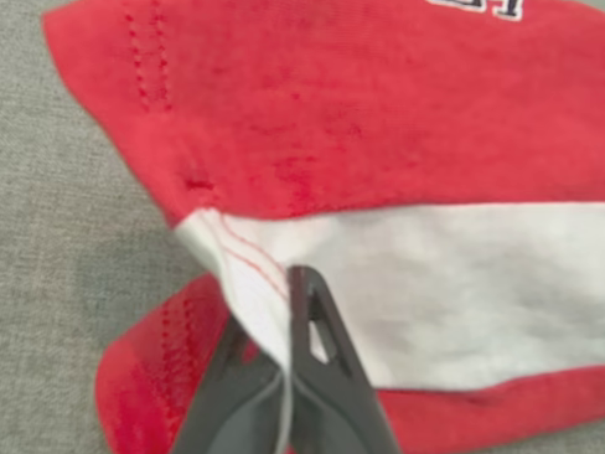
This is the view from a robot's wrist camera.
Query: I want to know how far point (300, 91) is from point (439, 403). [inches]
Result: 2.6 inches
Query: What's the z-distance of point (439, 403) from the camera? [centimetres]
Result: 11.9 centimetres
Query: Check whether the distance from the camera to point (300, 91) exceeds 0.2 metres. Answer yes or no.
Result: no
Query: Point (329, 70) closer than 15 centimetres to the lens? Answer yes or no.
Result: yes
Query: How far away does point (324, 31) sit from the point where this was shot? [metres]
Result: 0.111 metres
